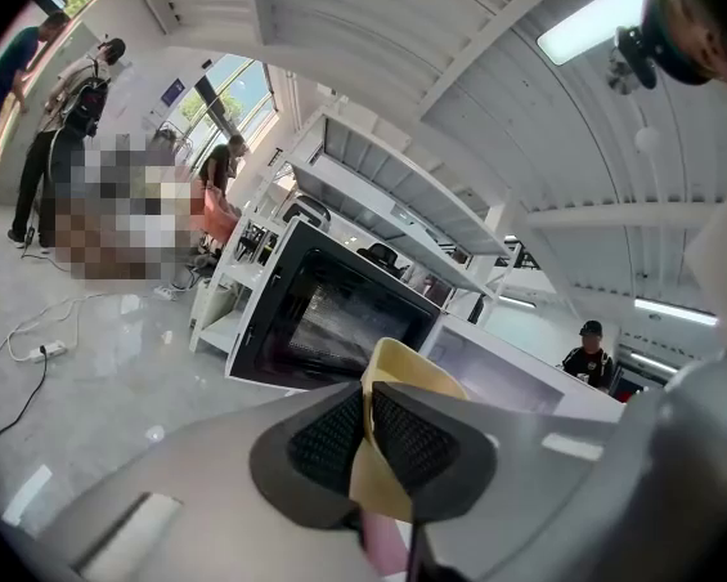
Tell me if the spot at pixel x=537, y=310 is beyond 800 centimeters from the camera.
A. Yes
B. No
B.
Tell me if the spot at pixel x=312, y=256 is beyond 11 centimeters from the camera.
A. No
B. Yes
B.
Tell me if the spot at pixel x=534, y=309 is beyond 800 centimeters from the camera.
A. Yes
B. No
B.
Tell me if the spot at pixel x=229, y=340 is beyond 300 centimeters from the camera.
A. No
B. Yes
A.
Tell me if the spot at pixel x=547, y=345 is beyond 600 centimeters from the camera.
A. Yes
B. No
B.
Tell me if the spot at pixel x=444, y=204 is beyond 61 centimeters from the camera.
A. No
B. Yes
B.
